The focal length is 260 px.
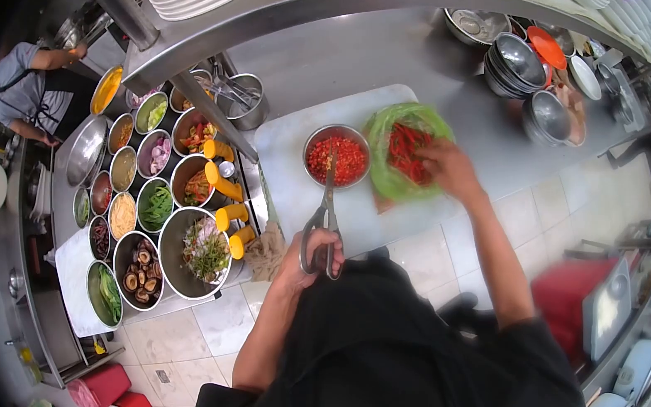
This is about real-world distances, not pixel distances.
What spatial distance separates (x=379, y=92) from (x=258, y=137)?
1.020 feet

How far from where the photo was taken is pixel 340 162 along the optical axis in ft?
1.633

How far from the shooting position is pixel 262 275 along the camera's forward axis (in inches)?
21.04

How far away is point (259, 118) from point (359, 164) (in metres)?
0.273

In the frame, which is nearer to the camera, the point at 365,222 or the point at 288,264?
the point at 288,264

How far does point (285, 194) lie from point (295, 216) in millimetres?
51

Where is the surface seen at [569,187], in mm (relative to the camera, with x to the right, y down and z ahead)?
(1881, -163, 1295)

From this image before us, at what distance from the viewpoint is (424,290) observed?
4.354 ft

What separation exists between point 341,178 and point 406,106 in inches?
7.51

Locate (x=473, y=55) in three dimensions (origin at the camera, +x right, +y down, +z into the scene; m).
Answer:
(0.493, -0.526, 0.664)

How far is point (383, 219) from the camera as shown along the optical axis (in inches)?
20.29

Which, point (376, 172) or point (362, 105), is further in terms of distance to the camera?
point (362, 105)

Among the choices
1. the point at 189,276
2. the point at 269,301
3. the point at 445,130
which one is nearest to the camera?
the point at 269,301

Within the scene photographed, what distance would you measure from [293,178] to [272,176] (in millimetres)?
47

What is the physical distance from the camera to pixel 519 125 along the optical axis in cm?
57.9

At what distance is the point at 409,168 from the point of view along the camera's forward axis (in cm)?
47.7

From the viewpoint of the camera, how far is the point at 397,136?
51.0 cm

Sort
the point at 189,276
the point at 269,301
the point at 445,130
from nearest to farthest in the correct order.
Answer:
the point at 269,301 < the point at 445,130 < the point at 189,276

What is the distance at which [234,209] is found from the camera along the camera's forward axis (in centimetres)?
47.9

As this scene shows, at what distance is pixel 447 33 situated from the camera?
0.686 metres

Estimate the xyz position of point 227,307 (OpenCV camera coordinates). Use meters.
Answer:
(-0.603, 0.608, 1.357)

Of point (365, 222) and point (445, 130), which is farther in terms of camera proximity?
point (365, 222)

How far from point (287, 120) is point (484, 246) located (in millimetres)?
475
